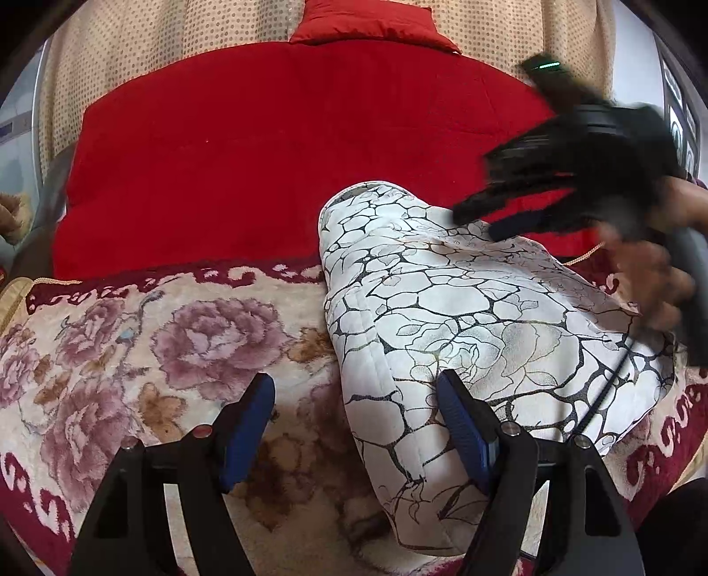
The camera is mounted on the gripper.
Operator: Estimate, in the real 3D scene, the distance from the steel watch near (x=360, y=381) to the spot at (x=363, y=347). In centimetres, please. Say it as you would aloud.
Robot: not found
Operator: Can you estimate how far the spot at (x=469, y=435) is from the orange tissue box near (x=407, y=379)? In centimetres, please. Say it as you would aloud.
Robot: orange tissue box not found
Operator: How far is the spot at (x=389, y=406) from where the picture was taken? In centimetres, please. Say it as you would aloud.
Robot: eleven centimetres
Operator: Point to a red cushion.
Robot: (x=288, y=155)
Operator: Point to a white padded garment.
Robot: (x=464, y=319)
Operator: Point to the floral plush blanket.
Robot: (x=155, y=345)
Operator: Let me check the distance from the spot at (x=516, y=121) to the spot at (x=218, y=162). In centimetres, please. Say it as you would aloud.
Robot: sixty-four centimetres
